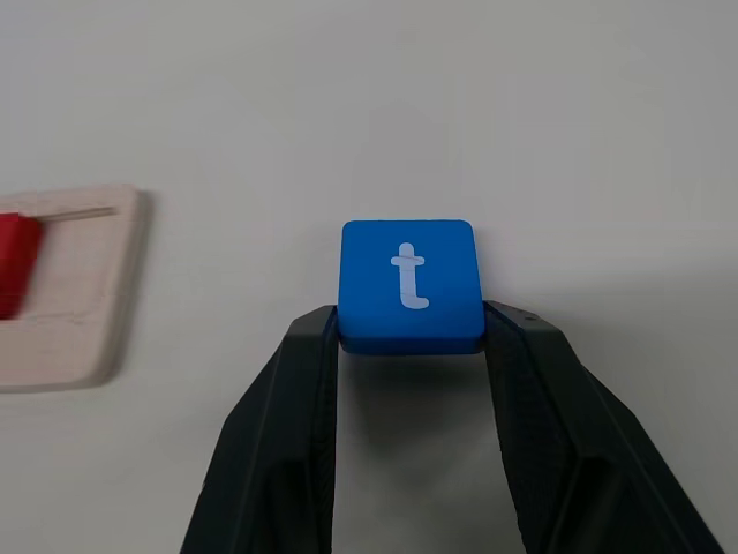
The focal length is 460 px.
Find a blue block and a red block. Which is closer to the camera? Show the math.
Blue block: at (408, 289), depth: about 9.8 cm
Red block: at (21, 231), depth: about 13.4 cm
Compare the depths: 9.8 < 13.4
Closer: blue block
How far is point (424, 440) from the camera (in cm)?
9.9
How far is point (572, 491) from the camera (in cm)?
6.2
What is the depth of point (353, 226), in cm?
10.7
